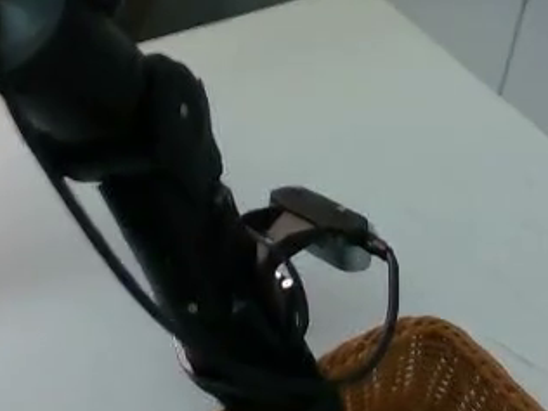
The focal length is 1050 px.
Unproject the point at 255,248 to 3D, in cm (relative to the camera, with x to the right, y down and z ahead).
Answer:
(-1.0, 2.3, 56.2)

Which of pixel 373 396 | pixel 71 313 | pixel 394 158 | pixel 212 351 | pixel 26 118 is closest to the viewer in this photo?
pixel 26 118

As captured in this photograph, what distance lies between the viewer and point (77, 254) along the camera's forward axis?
0.783 m

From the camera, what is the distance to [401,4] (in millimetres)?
1083

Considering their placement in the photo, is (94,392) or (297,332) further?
(94,392)

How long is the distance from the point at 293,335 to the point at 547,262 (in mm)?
313

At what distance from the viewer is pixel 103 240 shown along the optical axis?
1.753 feet

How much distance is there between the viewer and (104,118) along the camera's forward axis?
1.563 ft

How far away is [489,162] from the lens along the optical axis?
902 millimetres

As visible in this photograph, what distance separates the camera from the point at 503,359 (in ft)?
2.424

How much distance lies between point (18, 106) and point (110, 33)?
52 mm

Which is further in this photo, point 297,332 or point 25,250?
point 25,250

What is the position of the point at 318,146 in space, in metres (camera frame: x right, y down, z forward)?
(0.038, -0.050, 0.900)

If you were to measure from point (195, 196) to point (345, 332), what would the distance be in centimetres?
26.2

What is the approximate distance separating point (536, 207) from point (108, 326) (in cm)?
36.4

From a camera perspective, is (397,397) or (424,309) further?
(424,309)

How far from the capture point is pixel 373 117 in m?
0.937

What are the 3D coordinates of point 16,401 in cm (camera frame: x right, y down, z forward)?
(-16.4, 12.5, 68.3)

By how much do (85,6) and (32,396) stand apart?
0.316 metres

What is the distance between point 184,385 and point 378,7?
523mm

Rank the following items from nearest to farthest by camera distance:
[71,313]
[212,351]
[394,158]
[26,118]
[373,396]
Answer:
[26,118]
[212,351]
[373,396]
[71,313]
[394,158]

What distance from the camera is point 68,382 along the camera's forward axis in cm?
69.7

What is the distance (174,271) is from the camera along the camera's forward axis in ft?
1.725
